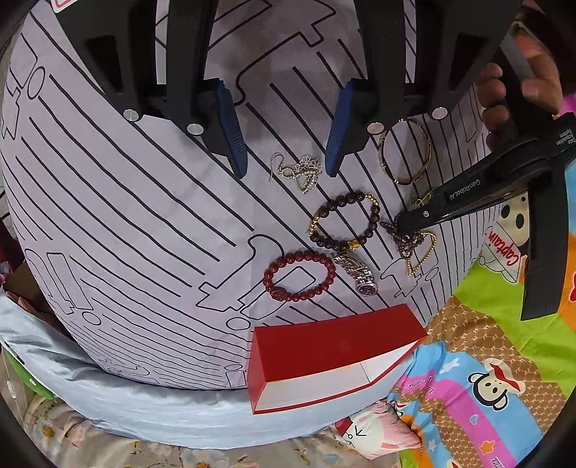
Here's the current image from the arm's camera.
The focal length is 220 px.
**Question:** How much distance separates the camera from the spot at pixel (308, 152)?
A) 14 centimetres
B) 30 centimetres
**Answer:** A

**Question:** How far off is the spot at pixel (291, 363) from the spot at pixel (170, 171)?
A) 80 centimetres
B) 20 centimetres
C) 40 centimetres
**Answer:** B

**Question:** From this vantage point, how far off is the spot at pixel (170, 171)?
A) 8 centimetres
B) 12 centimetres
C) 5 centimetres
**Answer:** B

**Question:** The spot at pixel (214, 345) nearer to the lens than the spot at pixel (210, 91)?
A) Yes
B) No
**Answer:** B

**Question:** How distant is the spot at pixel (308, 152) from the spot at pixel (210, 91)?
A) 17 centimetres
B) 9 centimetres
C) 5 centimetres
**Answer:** B

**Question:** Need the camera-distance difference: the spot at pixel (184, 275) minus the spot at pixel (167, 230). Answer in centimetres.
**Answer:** 2 centimetres

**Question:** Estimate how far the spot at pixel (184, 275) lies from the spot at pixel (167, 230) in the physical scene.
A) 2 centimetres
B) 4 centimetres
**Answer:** B

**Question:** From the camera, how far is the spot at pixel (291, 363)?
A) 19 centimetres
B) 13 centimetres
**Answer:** A

